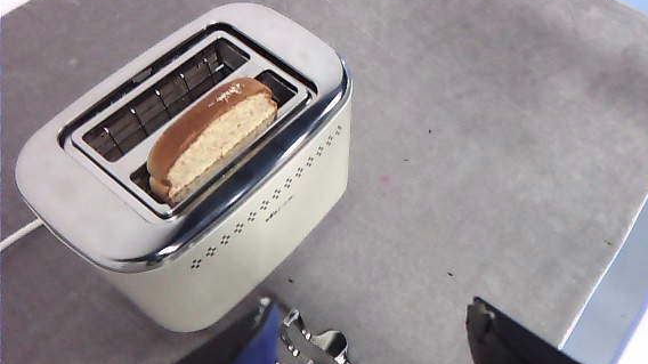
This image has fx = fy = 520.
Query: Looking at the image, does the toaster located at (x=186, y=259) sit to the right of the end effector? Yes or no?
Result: no
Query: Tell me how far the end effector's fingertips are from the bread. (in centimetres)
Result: 26.7 centimeters
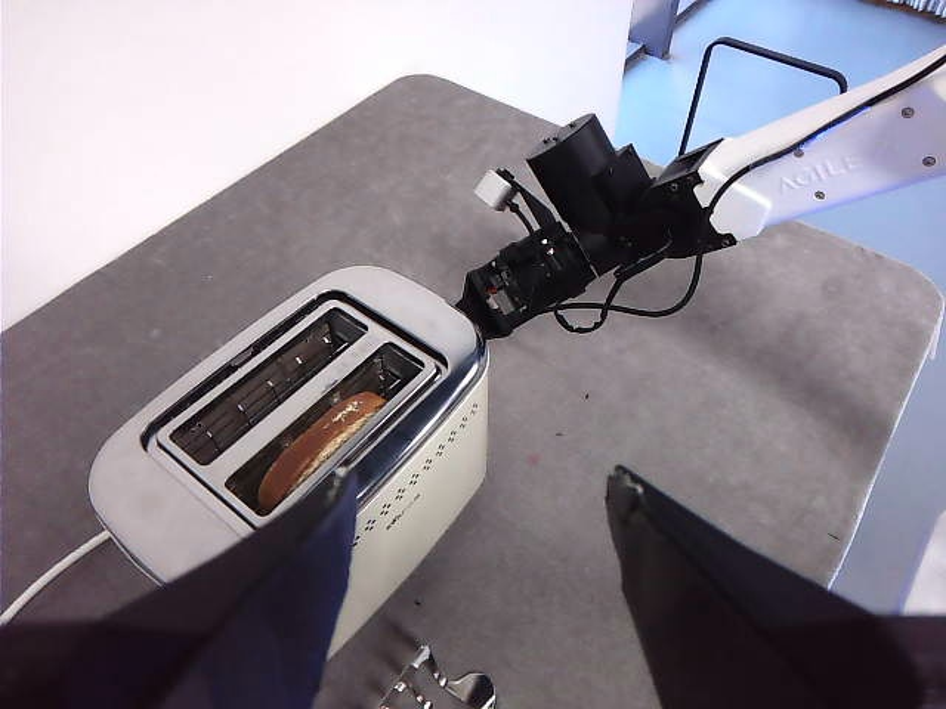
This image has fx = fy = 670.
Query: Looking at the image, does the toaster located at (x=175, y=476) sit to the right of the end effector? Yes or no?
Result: no
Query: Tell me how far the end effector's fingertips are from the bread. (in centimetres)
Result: 31.6 centimeters
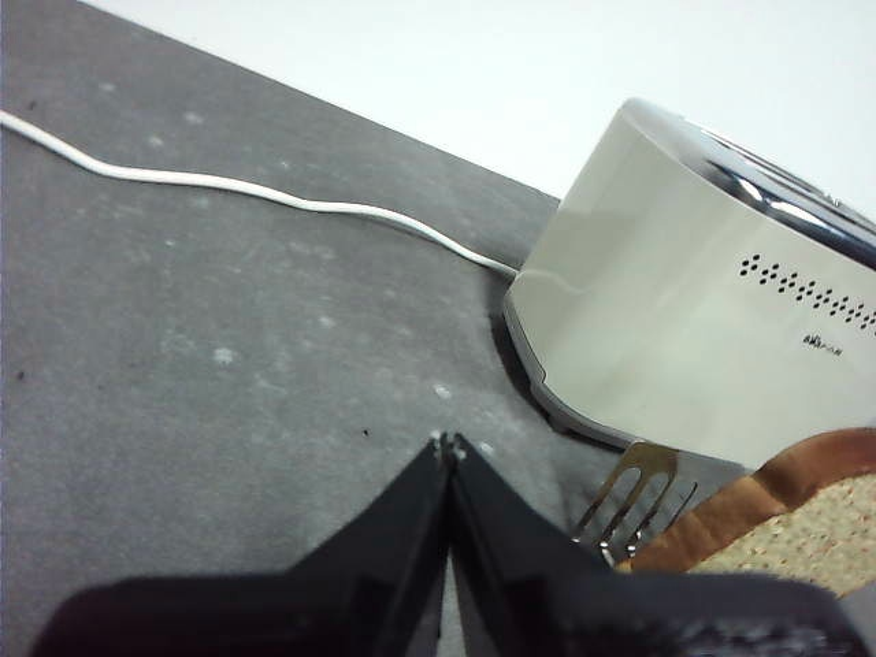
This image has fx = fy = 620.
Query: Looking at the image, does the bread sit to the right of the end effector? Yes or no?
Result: yes
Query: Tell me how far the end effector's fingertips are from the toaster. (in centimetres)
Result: 24.5 centimeters
